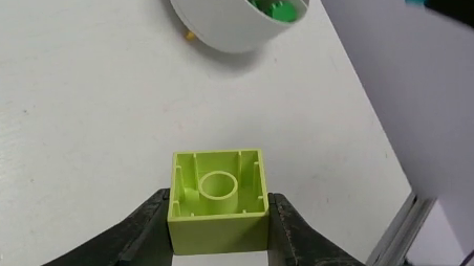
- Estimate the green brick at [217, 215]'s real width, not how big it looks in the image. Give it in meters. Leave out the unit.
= 0.031
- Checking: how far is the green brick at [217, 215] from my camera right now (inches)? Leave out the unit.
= 5.1
